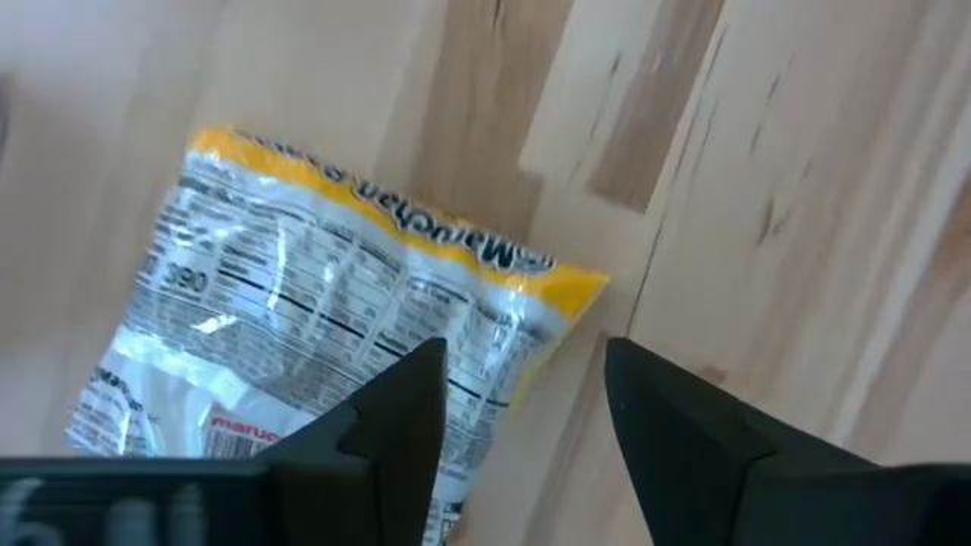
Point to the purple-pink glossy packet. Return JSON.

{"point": null}

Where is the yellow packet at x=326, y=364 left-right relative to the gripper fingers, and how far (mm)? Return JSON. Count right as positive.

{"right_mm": -53}

